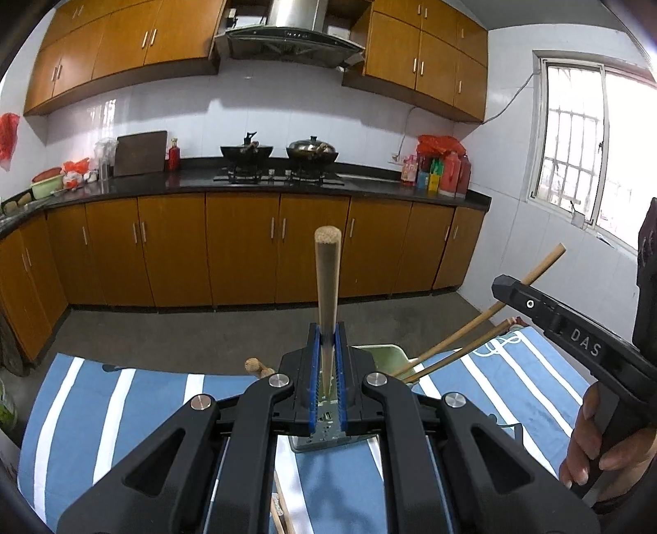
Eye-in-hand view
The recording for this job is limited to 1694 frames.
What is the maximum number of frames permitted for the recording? 1694 frames.
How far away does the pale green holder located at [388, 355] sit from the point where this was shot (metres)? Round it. 0.3
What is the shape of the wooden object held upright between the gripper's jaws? It is a long, straight, slender stick with a rounded end.
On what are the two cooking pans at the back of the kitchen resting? On the stove.
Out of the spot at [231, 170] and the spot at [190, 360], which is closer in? spot at [190, 360]
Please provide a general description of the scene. The photo shows a kitchen with brown wooden cabinets, a dark countertop and a barred window on the right. In the foreground, a black gripper is positioned over a blue and white striped cloth, with several wooden sticks nearby. A person's hand is visible at the right edge.
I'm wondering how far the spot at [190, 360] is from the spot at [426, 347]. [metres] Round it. 1.3
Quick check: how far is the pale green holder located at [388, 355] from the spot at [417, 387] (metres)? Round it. 0.2
